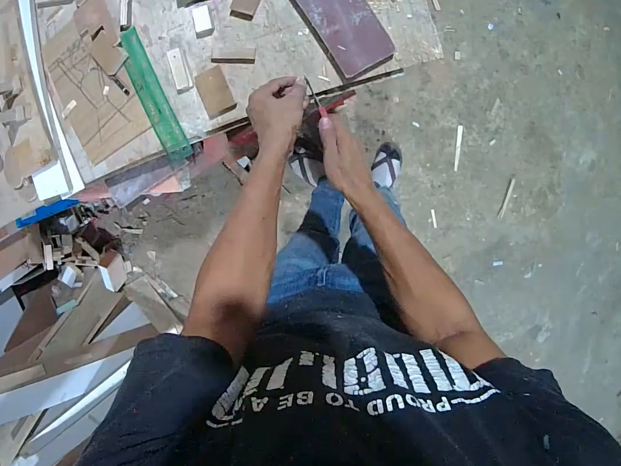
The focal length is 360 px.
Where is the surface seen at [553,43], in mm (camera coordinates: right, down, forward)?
(1000, -739, 1042)

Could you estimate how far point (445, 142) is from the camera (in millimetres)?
1251

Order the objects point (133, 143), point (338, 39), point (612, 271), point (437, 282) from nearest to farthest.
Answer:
point (437, 282)
point (338, 39)
point (133, 143)
point (612, 271)

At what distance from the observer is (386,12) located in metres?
0.472

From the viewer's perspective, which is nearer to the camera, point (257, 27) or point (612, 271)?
point (257, 27)

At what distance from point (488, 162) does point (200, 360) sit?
1306mm

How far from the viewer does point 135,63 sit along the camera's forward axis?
1.666ft

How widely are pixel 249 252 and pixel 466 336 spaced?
0.269 metres

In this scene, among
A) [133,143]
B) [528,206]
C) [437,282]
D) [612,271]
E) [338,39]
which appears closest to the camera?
[437,282]

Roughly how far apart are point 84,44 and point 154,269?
1.224m

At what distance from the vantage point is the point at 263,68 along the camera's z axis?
51.9 cm

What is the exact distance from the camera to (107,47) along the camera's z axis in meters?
0.483

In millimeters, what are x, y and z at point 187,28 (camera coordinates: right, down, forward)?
(-202, -332, 490)

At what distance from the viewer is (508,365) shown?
1.006 feet

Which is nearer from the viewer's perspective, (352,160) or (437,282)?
(437,282)

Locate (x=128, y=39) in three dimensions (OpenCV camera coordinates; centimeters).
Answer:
(-31.8, -32.8, 49.1)

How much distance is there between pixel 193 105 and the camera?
1.776 feet

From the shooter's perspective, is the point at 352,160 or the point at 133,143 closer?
the point at 352,160

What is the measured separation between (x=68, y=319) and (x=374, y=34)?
1639 millimetres

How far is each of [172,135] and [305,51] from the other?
26.6cm

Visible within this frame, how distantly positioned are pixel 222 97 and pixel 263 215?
241 millimetres

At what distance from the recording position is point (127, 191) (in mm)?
670

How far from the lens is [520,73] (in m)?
1.111
